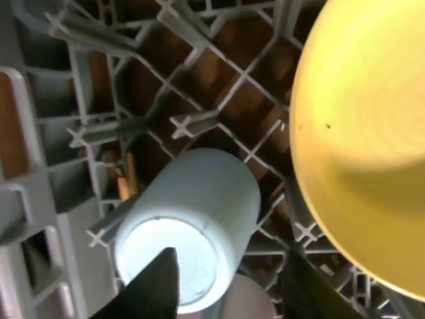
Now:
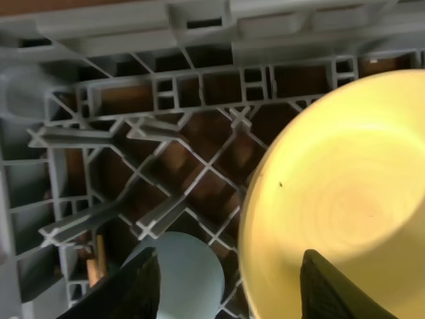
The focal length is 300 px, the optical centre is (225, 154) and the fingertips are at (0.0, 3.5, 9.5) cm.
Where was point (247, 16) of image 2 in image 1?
out of view
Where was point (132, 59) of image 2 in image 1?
out of view
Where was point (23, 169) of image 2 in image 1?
[47, 81]
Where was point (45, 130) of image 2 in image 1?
[65, 13]
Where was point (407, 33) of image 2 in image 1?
out of view
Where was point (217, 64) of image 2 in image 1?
out of view
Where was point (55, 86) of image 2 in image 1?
out of view
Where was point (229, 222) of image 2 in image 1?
[266, 138]
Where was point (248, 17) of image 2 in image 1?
out of view
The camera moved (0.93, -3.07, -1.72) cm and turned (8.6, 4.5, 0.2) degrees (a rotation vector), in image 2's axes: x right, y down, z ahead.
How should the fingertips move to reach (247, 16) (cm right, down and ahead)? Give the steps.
Same point in image 1: out of view, so can't triangulate
Estimated depth ~ 14.8 cm
Right of the camera = (x - centre x) * depth / focal length = (247 - 225) * 14.8 / 300 = 1.1 cm
Down from the camera = (y - centre y) * depth / focal length = (16 - 154) * 14.8 / 300 = -6.8 cm
Offset = (right, down, depth) - fingertips = (1.1, -6.8, 14.8) - (0.0, 3.5, 9.5) = (1.1, -10.3, 5.3) cm
Would the fingertips close on that exact spot? no
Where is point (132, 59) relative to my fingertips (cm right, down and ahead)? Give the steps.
Same point in image 1: out of view, so can't triangulate
Estimated depth ~ 22.0 cm
Right of the camera = (x - centre x) * depth / focal length = (132 - 225) * 22.0 / 300 = -6.8 cm
Down from the camera = (y - centre y) * depth / focal length = (59 - 154) * 22.0 / 300 = -7.0 cm
Offset = (right, down, depth) - fingertips = (-6.8, -7.0, 22.0) - (0.0, 3.5, 9.5) = (-6.8, -10.5, 12.5) cm
Would the fingertips close on that exact spot? no
